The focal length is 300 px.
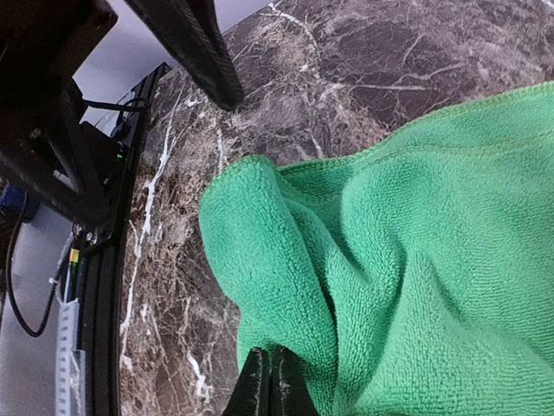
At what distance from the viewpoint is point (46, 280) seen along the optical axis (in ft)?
1.044

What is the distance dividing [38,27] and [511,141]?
0.639 feet

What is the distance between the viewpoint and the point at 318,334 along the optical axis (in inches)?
3.47

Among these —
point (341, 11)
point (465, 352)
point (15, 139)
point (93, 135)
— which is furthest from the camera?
point (93, 135)

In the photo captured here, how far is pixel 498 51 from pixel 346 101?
10.9 centimetres

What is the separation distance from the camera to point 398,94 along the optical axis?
157 mm

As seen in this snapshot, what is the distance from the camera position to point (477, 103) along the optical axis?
10.9 cm

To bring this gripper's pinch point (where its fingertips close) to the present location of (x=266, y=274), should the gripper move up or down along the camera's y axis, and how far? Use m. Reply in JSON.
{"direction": "up", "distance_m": 0.030}

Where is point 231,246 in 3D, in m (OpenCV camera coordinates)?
(-0.013, 0.013, 0.105)

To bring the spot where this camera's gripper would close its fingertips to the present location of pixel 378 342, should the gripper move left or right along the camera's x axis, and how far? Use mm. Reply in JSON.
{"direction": "right", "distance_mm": 36}

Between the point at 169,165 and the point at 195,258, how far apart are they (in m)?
0.106

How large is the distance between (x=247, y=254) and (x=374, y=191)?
0.053 m

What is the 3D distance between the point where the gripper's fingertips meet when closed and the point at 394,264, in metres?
0.055

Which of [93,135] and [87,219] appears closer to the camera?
[87,219]

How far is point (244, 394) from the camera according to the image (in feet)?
0.212

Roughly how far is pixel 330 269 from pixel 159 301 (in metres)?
0.135

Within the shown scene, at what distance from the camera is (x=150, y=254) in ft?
0.699

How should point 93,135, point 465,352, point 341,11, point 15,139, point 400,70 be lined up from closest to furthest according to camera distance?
point 465,352
point 15,139
point 400,70
point 341,11
point 93,135

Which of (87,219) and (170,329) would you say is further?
(170,329)

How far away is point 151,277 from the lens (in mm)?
200

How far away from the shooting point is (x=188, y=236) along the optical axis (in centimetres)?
19.8

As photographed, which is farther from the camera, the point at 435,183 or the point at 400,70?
the point at 400,70

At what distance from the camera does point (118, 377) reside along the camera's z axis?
177mm

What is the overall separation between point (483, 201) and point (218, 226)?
100mm

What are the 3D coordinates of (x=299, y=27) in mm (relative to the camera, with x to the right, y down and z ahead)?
(30, -174, 248)

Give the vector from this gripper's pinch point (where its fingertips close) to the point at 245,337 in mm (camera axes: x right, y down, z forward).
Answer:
(-9, -5, 7)

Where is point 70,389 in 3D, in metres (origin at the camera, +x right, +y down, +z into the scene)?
(-0.183, 0.167, 0.196)
